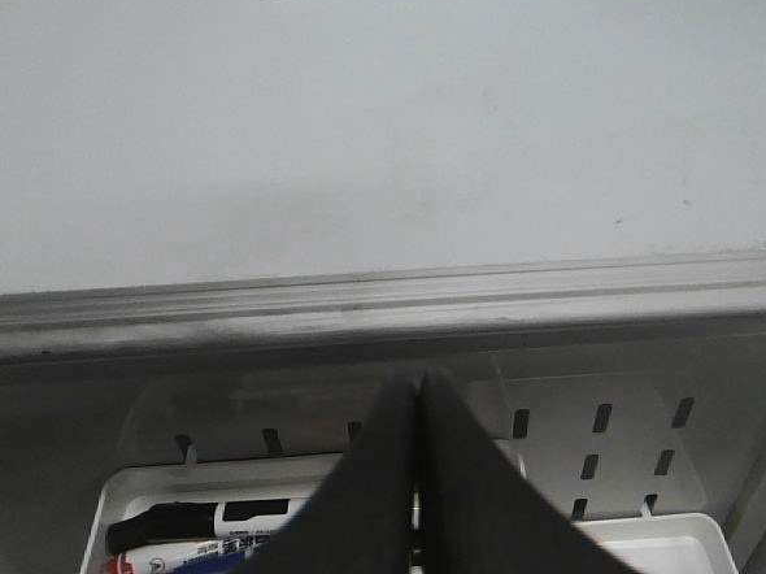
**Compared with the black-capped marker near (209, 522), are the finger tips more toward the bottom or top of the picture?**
Top

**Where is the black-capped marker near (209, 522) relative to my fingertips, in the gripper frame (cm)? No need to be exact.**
9 cm to the left, then 15 cm down, then 13 cm forward

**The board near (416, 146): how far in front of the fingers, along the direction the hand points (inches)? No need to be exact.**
4 in

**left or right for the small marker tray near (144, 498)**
Left

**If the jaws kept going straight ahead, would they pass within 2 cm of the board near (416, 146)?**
No

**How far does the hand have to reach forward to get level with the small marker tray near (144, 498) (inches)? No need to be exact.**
6 in

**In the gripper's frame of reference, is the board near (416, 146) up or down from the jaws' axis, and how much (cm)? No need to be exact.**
3 cm up

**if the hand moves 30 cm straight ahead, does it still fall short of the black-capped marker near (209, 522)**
No

